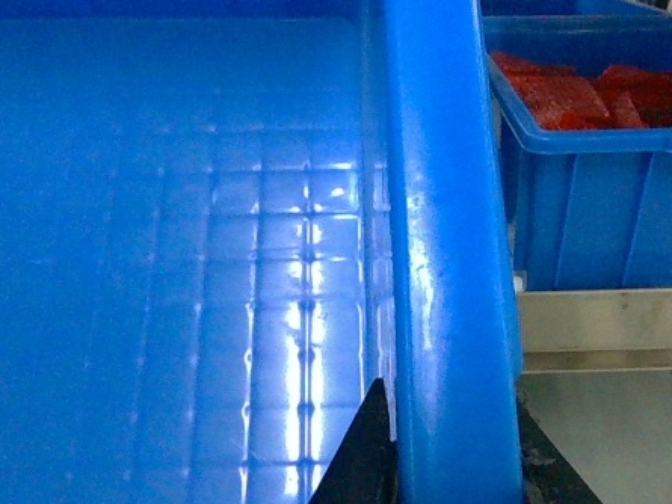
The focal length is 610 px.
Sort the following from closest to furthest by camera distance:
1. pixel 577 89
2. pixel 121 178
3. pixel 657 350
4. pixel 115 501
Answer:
pixel 115 501 → pixel 121 178 → pixel 657 350 → pixel 577 89

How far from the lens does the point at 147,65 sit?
11.49 inches

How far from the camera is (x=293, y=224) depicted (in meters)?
0.265

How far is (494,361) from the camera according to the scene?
8.0 cm

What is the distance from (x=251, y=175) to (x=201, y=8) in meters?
0.096

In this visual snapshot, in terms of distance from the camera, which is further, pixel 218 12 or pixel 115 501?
pixel 218 12

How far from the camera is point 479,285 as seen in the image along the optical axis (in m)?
0.084

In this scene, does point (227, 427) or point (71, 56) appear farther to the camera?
point (71, 56)

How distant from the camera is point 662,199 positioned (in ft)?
1.703

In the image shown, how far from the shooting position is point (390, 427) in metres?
0.082

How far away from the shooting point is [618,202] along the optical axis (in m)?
0.523

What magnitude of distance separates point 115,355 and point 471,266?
0.191 meters

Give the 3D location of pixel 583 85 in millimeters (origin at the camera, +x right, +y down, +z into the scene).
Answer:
(349, -236, 826)

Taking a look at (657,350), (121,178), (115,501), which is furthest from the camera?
(657,350)

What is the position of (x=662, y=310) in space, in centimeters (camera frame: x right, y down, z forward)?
(31.9, 5.7, 56.6)

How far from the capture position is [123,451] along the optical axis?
0.227 metres

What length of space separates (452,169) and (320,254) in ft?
0.553

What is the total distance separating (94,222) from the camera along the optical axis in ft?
0.838

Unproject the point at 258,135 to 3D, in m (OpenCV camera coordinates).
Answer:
(-0.035, -0.053, 0.280)

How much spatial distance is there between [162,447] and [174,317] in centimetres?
5.0

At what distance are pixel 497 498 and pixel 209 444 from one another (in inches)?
6.77

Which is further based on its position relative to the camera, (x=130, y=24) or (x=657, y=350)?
(x=657, y=350)

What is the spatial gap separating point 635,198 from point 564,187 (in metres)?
0.066
